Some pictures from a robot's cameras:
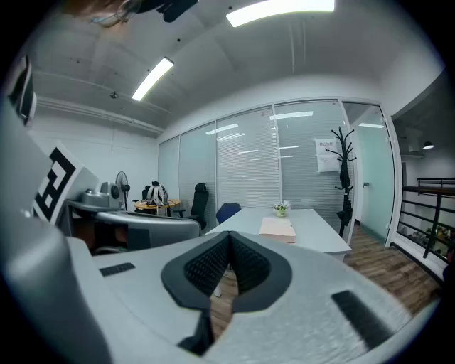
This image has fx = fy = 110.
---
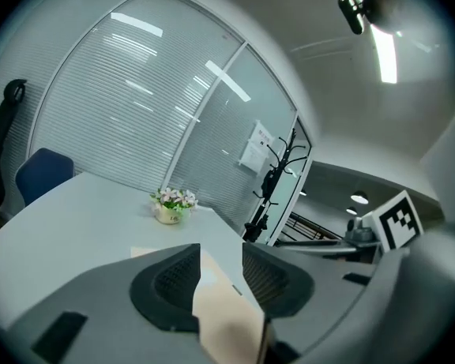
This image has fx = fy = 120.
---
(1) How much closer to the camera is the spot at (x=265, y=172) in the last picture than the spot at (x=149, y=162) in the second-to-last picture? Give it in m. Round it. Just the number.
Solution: 1.5
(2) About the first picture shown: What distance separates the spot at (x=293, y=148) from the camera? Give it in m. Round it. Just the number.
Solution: 1.3
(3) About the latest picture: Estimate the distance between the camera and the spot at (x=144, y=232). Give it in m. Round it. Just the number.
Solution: 0.4
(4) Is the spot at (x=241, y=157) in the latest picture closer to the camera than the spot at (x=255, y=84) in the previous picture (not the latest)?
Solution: yes
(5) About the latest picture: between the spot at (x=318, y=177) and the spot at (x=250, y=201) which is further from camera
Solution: spot at (x=318, y=177)
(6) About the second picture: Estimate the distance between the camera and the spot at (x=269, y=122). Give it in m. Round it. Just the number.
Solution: 1.2
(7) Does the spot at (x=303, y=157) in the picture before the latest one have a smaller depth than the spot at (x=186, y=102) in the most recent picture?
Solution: no
